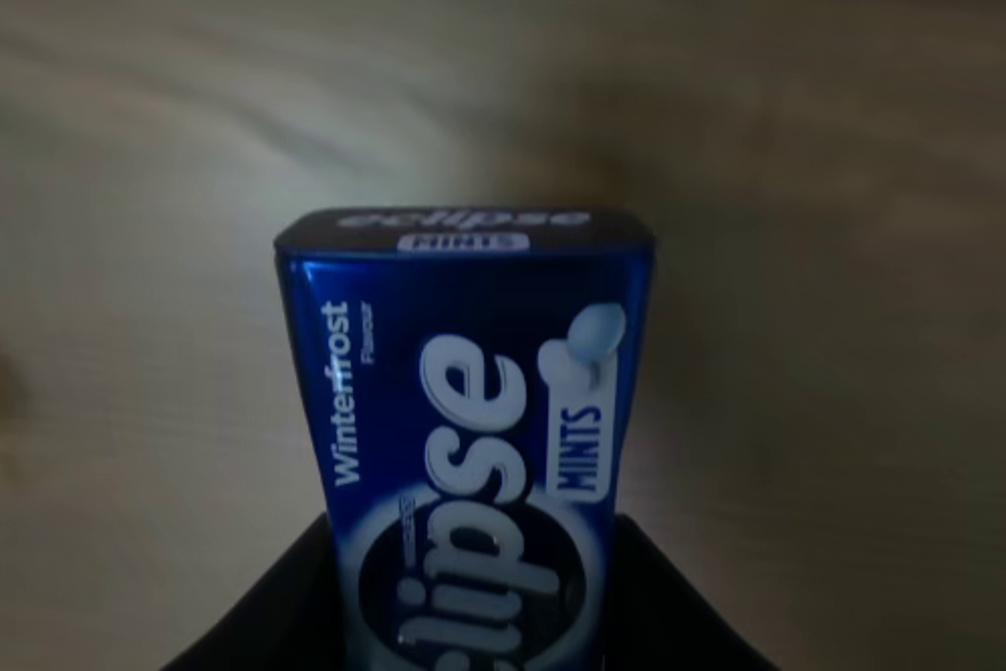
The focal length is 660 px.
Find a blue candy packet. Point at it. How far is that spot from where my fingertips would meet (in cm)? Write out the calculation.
Where the fingertips would meet: pixel (490, 517), depth ≈ 9.9 cm
Blue candy packet: pixel (466, 307), depth ≈ 6.4 cm
Ahead = object depth - fingertip depth = 6.4 - 9.9 = -3.5 cm
Right of the fingertips ≈ -0.2 cm
Down from the fingertips ≈ -3.1 cm
Straight-line distance = √(ahead² + right² + down²) = √((-3.5)² + (-0.2)² + (-3.1)²) = 4.7 cm
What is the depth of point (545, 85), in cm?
16.6
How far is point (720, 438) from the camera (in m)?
0.182
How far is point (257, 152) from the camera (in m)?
0.172
